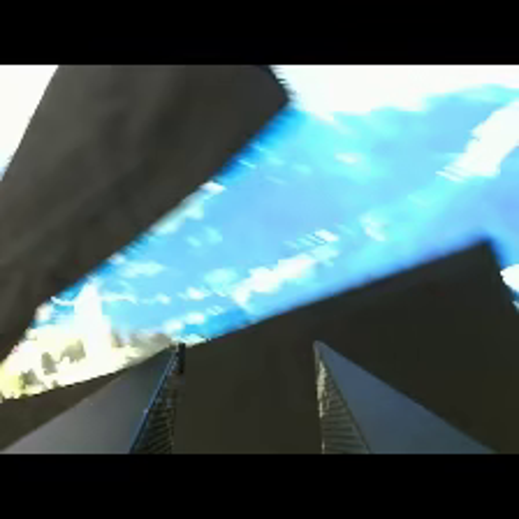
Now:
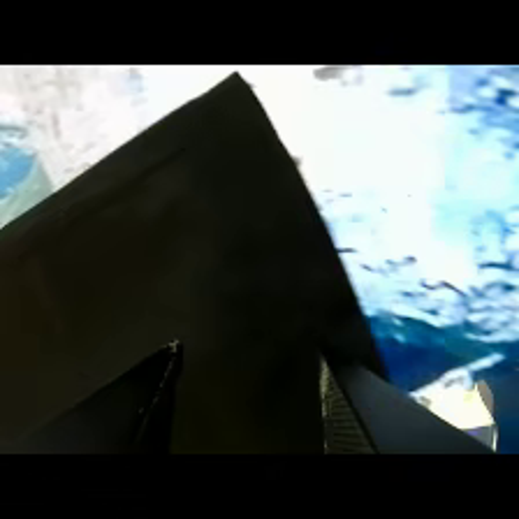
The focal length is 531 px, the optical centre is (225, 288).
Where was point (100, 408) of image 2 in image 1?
on the gripper
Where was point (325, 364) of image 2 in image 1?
on the gripper
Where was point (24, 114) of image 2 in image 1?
out of view
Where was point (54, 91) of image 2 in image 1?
out of view
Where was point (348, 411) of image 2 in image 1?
on the gripper
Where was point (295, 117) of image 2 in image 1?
out of view
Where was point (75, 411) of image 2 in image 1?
on the gripper
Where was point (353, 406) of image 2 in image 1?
on the gripper
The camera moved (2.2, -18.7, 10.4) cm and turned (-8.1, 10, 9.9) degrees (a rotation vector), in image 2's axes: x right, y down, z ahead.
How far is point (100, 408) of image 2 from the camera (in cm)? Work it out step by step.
Match in image 1: it moves with the camera, so can't triangulate
Estimated depth ≈ 11.9 cm
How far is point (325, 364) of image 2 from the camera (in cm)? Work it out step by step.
Match in image 1: it moves with the camera, so can't triangulate
Estimated depth ≈ 15.3 cm
